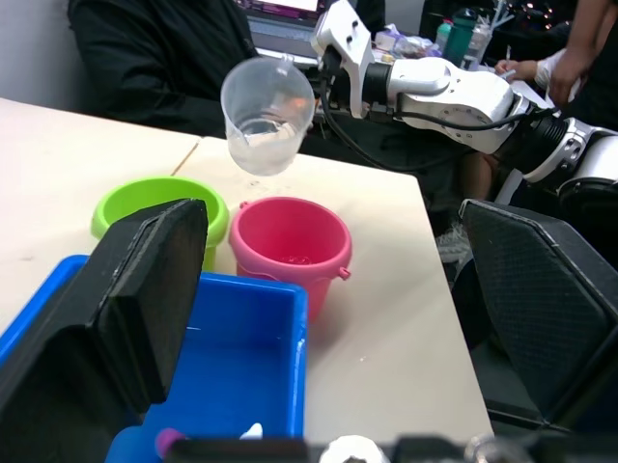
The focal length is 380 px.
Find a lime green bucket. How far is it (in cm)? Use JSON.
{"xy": [142, 193], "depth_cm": 37.3}
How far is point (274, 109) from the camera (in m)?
0.384
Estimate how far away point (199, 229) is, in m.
0.094
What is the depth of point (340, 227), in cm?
36.6
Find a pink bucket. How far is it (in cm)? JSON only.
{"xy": [288, 240], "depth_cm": 39.7}
